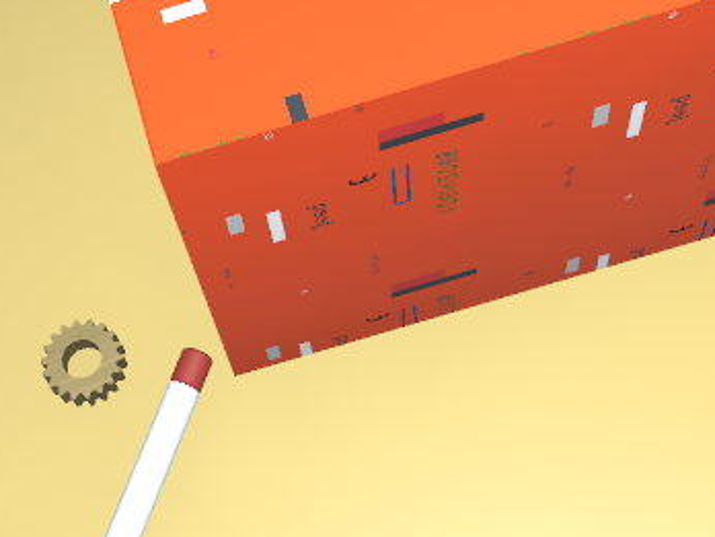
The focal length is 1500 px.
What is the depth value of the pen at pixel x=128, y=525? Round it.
~47 centimeters
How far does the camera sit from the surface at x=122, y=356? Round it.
~50 centimeters
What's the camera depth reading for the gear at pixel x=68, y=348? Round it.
~50 centimeters
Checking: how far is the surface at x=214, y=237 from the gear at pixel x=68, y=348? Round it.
~12 centimeters
